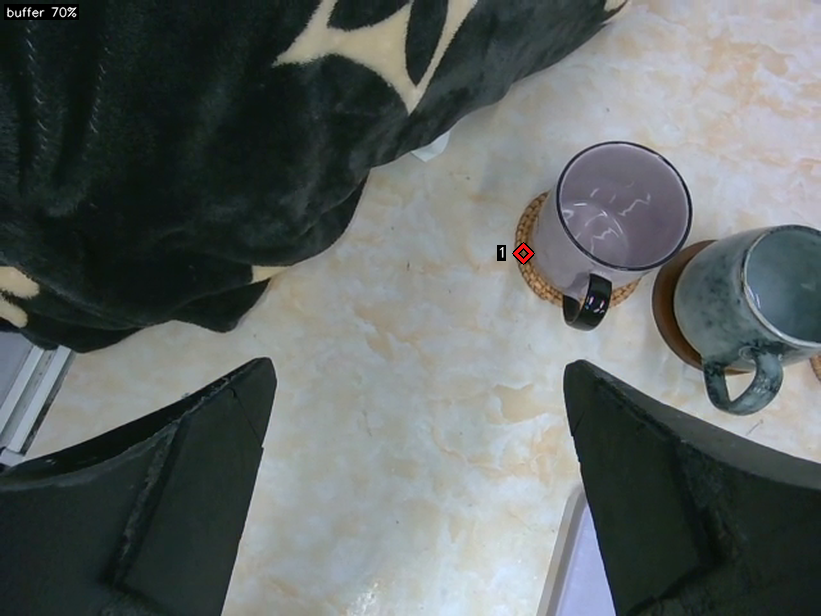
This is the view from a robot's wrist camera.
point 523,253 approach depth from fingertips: 20.9 cm
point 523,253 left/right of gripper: right
